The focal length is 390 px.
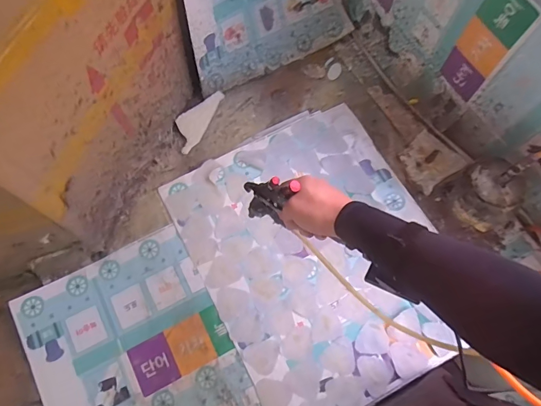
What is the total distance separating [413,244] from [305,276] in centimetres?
32.8

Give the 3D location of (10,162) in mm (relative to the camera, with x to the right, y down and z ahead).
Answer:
(-320, -50, 469)

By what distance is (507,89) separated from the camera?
0.64m

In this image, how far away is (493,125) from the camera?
70.4 centimetres

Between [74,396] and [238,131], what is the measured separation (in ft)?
1.87

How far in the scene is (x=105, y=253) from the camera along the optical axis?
2.386 ft

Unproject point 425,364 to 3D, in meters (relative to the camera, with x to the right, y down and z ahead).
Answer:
(0.258, 0.270, 0.659)

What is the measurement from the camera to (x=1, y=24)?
0.40 meters

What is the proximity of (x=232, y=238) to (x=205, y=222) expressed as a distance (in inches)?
2.43

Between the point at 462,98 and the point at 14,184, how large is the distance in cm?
73.6

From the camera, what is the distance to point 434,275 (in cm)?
39.5

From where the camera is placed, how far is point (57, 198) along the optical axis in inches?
22.31

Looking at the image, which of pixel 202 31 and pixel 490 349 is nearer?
pixel 490 349

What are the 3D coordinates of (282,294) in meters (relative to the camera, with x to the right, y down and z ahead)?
(0.021, 0.163, 0.693)

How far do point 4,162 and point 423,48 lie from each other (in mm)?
721

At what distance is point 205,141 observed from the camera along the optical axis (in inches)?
31.42

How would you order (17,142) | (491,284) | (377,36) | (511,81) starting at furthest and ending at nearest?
1. (377,36)
2. (511,81)
3. (17,142)
4. (491,284)

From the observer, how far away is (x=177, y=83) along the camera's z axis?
769 mm

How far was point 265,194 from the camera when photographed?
536 mm

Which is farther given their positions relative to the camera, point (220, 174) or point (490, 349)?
point (220, 174)

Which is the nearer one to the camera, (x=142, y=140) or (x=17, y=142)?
(x=17, y=142)

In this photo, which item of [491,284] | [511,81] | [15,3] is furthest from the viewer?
[511,81]

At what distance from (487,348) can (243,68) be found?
2.222 ft
